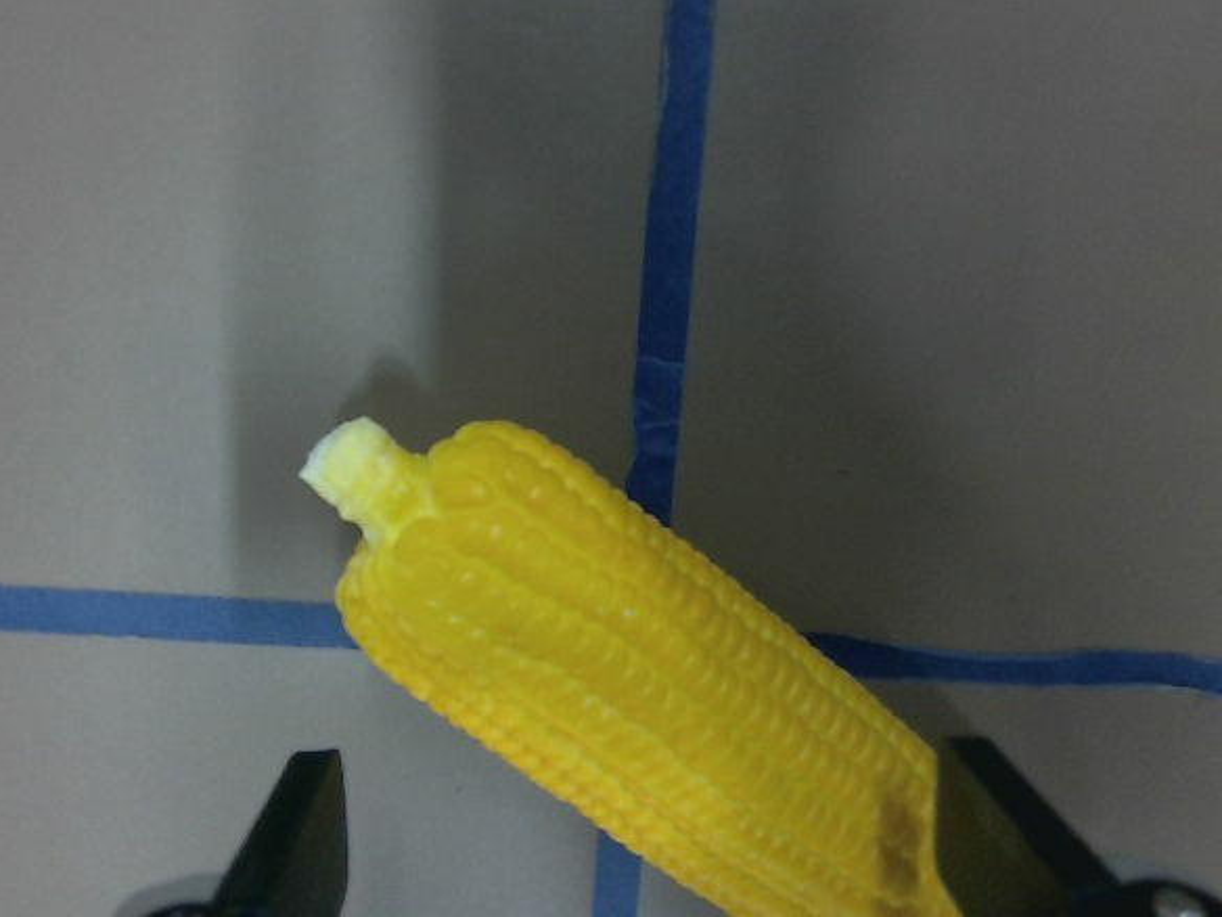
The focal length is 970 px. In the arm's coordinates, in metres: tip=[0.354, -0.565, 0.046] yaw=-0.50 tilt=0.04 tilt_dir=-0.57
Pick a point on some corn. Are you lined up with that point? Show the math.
Corn: at (637, 666)
Going straight down, the gripper lands at: (629, 750)
Offset right in the image ~ 0.001 m
Offset up in the image ~ 0.014 m
Image right, in the arm's axes = (cos(yaw), sin(yaw)) = (cos(-0.50), sin(-0.50)) = (0.878, -0.479)
Image up, in the arm's axes = (-sin(yaw), cos(yaw)) = (0.479, 0.878)
Move = offset right * image right + offset up * image up = 0.001 * (0.878, -0.479) + 0.014 * (0.479, 0.878) = (0.008, 0.012) m
Goal = tip + move = (0.354, -0.565) + (0.008, 0.012) = (0.362, -0.553) m
Distance to move = sqrt(0.008**2 + 0.012**2) = 0.014 m
Lined up (within 0.02 m)? 0.014 < 0.02, so yes
